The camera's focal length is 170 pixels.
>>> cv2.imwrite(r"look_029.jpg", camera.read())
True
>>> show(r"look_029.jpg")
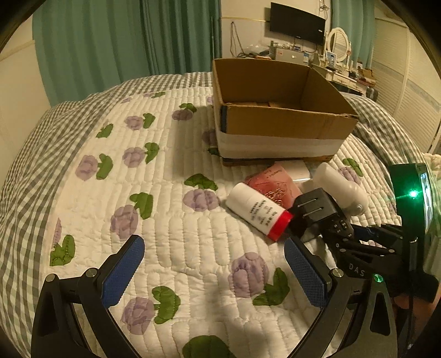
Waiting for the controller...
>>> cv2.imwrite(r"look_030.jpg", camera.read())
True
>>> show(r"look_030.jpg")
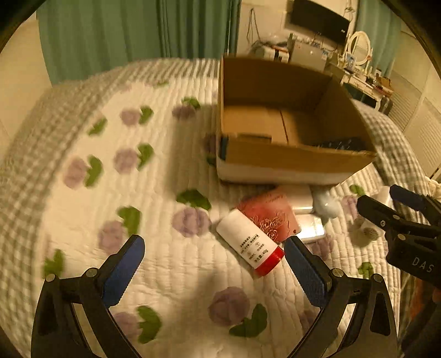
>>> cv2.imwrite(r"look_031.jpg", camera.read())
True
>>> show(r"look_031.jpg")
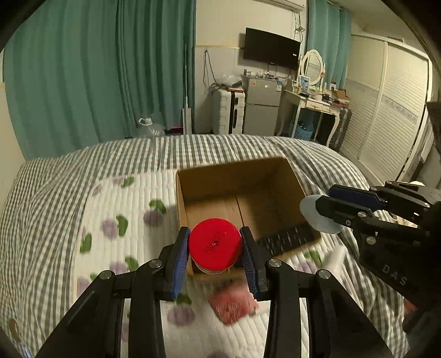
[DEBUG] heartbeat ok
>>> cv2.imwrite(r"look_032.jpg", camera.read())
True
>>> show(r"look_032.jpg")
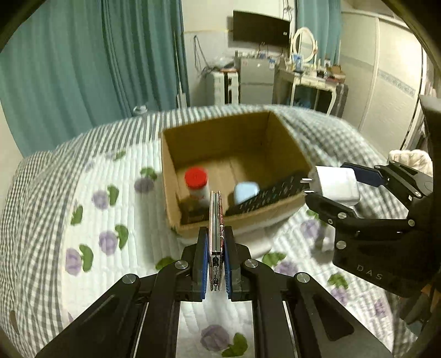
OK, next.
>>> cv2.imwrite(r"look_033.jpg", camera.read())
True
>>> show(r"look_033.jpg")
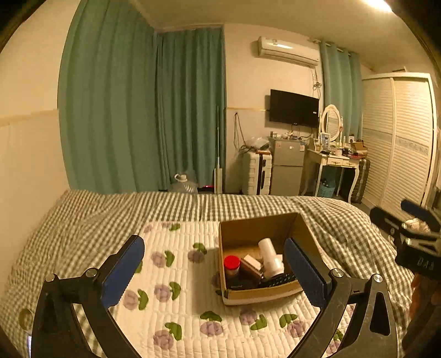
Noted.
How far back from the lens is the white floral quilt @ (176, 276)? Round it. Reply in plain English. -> Around 0.37 m.
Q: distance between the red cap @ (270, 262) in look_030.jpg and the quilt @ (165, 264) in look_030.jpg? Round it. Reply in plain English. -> About 0.10 m apart.
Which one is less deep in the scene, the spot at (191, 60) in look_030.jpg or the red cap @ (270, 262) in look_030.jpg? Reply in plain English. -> the red cap @ (270, 262) in look_030.jpg
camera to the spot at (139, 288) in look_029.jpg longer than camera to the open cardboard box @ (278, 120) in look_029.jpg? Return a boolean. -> false
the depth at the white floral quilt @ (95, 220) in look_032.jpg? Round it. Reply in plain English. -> Looks like 0.27 m.
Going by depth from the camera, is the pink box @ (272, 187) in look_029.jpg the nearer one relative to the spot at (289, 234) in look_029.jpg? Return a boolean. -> false
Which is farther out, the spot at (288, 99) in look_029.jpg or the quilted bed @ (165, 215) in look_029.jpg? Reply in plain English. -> The spot at (288, 99) in look_029.jpg lies farther out.
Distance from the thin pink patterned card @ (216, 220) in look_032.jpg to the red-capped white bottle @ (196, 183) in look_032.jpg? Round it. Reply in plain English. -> Around 0.15 m, point to point.
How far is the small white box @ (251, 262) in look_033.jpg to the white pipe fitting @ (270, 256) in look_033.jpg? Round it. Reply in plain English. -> They're about 0.05 m apart.
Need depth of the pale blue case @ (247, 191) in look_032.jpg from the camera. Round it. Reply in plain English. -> That's 0.30 m.
